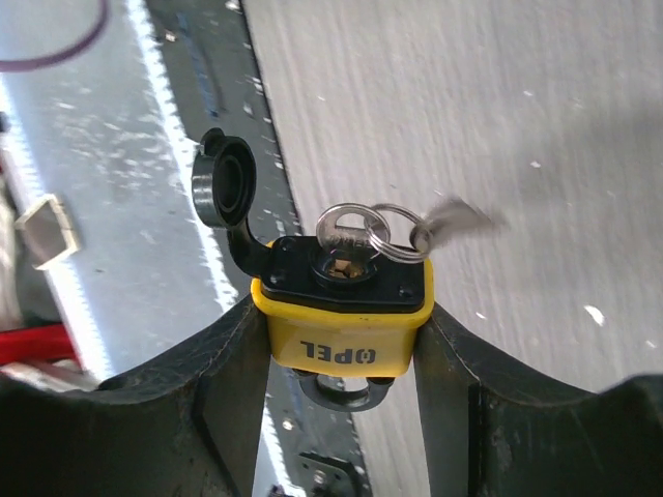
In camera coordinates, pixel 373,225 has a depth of 4.8in.
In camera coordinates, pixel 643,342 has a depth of 8.4in.
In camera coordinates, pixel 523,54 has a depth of 8.2in.
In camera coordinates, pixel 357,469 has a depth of 15.2in.
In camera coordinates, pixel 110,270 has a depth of 22.5in.
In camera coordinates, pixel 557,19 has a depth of 7.7in.
